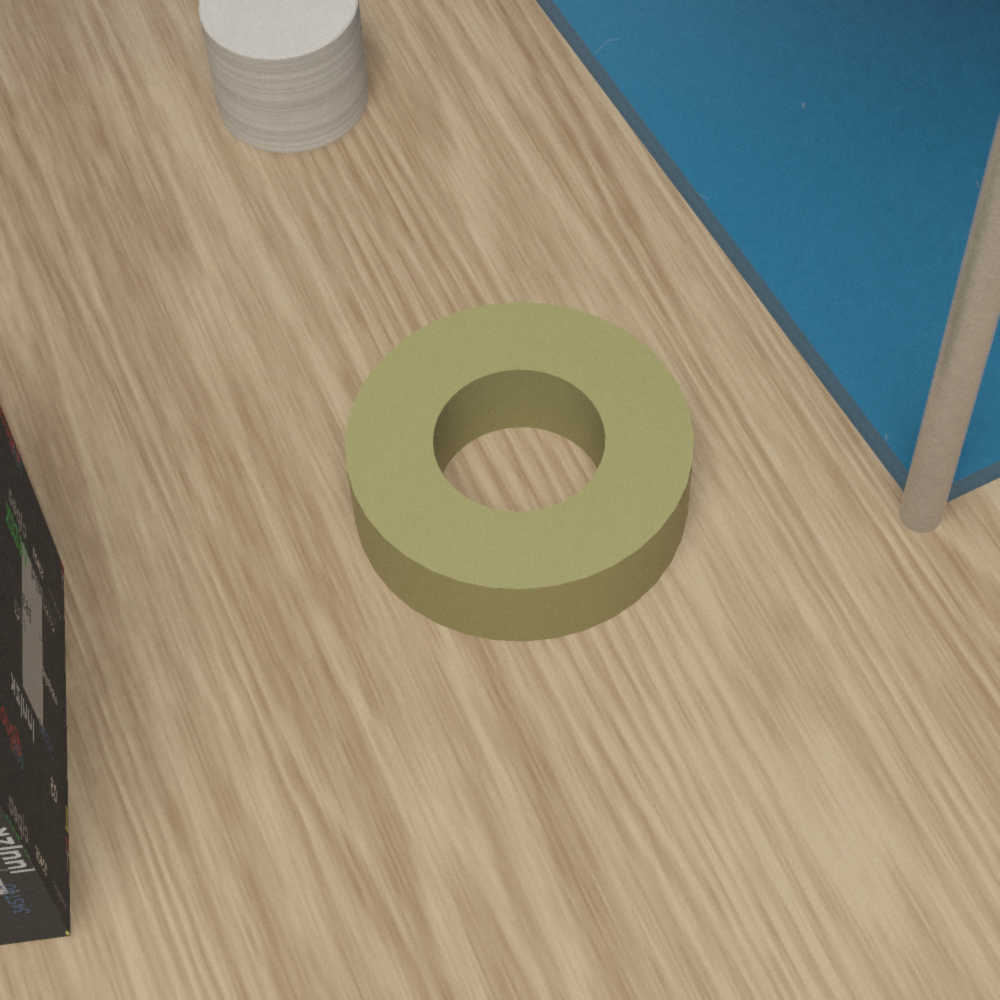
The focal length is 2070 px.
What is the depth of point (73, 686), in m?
0.379
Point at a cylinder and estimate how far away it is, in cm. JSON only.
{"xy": [286, 70], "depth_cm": 42.8}
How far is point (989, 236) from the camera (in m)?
0.321
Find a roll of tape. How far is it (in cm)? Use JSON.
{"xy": [517, 552], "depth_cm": 37.0}
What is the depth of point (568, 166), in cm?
44.5
